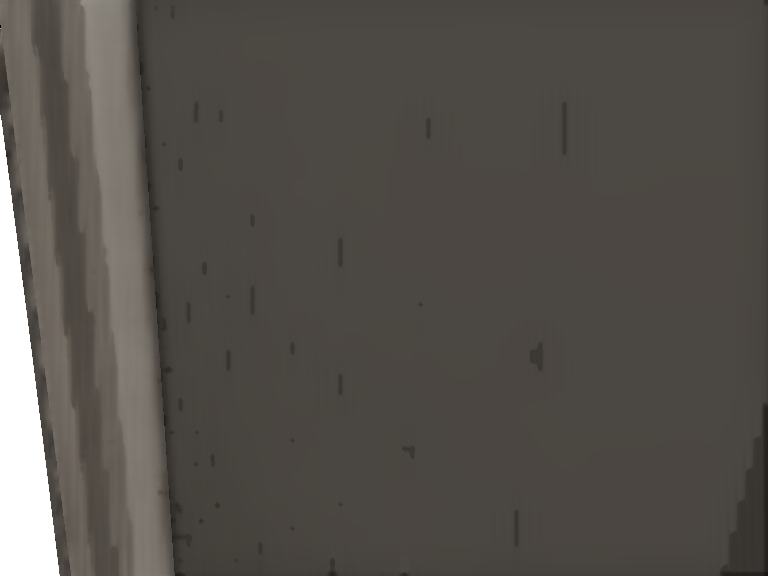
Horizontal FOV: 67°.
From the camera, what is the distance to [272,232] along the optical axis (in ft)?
0.54

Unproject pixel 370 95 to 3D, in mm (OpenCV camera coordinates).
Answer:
(-3, -38, 112)

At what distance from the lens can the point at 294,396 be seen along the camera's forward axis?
16.4cm

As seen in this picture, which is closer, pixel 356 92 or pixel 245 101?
pixel 356 92

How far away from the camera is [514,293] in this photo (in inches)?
3.32

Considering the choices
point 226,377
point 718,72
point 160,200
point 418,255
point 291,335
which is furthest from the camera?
point 160,200

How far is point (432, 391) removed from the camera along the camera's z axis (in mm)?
105

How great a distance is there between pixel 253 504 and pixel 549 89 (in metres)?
0.19

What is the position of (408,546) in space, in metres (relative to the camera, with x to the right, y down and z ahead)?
(0.005, 0.053, 0.119)

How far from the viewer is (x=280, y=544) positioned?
0.19 m

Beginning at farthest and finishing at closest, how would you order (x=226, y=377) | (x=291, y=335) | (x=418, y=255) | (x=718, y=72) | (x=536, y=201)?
(x=226, y=377) > (x=291, y=335) > (x=418, y=255) > (x=536, y=201) > (x=718, y=72)

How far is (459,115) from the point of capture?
9.0cm

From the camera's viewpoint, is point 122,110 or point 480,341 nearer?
point 480,341

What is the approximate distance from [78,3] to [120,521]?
0.977 feet

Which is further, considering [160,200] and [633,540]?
[160,200]

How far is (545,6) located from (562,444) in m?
0.06

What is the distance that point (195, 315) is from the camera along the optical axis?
0.844ft

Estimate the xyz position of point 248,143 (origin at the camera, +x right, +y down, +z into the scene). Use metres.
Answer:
(-0.041, -0.044, 0.174)

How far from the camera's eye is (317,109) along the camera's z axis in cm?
13.2

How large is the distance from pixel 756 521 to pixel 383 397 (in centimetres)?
7.3

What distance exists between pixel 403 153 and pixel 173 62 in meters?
0.18

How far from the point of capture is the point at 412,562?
4.64 inches

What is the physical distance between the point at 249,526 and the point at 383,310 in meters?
0.14
